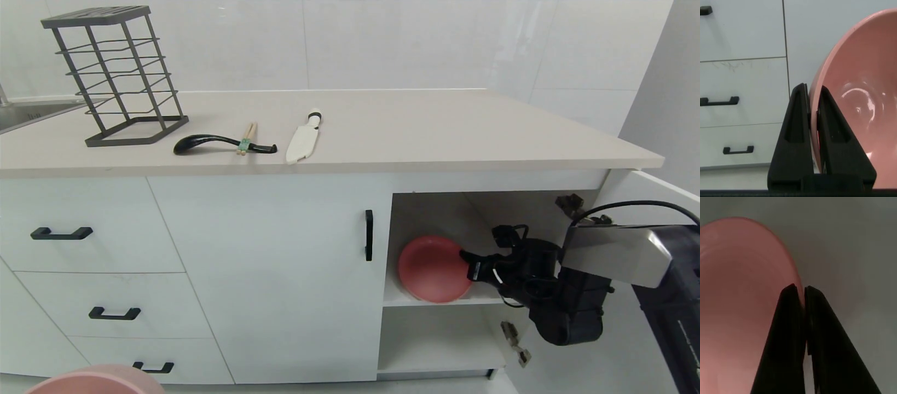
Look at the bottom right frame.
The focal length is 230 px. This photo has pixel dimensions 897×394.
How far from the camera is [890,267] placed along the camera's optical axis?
0.600 ft

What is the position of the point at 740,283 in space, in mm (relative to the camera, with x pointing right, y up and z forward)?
(-44, 9, 169)

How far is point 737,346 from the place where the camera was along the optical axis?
0.168m

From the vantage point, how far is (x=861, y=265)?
186mm

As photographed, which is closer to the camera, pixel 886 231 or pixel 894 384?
pixel 894 384

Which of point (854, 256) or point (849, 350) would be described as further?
point (854, 256)

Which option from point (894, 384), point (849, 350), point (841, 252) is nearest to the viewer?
point (849, 350)

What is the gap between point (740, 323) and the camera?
16.9cm

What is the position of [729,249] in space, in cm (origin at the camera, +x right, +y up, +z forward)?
(-5.2, 3.5, 16.8)

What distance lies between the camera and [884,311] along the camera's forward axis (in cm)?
16.8

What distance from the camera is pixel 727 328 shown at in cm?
17.2

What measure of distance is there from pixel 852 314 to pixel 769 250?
0.256 ft

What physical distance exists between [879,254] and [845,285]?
1.51 inches

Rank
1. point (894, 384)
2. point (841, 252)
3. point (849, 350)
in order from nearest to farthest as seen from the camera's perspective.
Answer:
point (849, 350), point (894, 384), point (841, 252)

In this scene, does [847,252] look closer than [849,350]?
No

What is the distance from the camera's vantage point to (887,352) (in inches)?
6.10

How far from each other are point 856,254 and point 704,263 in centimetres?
12.4

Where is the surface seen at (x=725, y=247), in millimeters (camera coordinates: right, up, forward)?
(-55, 36, 169)

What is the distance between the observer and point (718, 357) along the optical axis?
171mm

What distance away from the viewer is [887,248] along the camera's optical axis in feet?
0.622

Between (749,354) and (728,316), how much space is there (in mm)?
34

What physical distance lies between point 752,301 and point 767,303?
0.013 m
